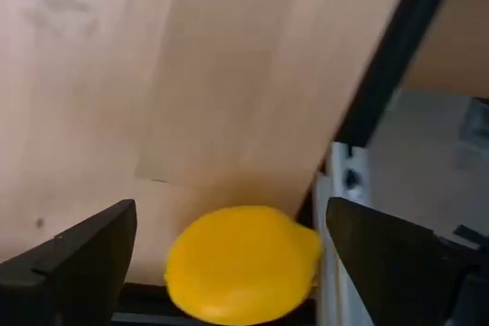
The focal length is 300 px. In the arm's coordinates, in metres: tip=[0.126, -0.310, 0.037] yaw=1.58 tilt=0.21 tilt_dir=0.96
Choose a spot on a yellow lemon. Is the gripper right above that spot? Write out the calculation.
Yellow lemon: at (241, 265)
Spot straight below the gripper: (207, 162)
Gap right in the picture ≈ 0.008 m
Gap up in the picture ≈ -0.031 m
Picture right, in the arm's axes = (cos(yaw), sin(yaw)) = (cos(1.58), sin(1.58)) = (-0.009, 1.000)
Picture up, in the arm's axes = (-sin(yaw), cos(yaw)) = (-1.000, -0.009)
Move = gap right × picture right + gap up × picture up = 0.008 × (-0.009, 1.000) + (-0.031) × (-1.000, -0.009) = (0.031, 0.008) m
Goal = tip + move = (0.126, -0.310) + (0.031, 0.008) = (0.157, -0.302) m
Distance to move = √(0.031² + 0.008²) = 0.032 m
Lined up (within 0.02 m)? 0.032 ≥ 0.02, so no
